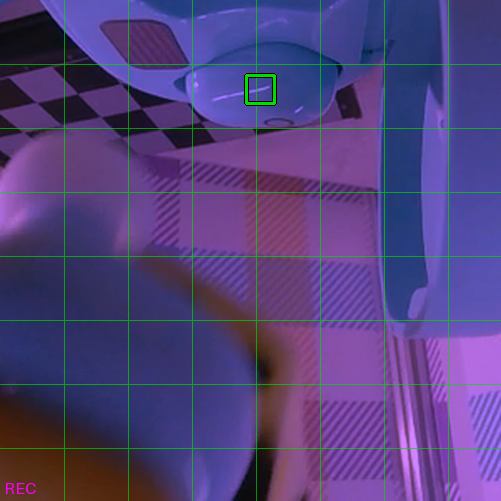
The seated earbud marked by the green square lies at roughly 8 centimeters from the camera.
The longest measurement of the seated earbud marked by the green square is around 2 centimeters.
